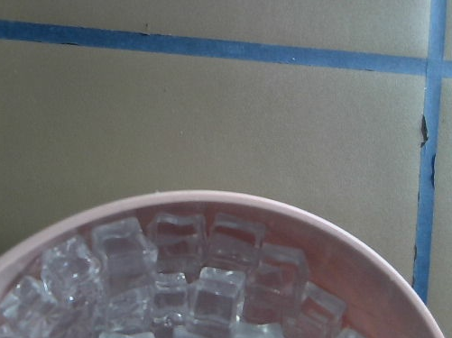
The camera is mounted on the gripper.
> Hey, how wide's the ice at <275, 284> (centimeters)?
2.6 cm
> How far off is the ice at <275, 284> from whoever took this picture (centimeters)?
18.7 cm
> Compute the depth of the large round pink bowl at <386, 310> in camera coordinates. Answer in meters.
0.163 m
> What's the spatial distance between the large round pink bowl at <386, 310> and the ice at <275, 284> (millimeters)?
45 mm
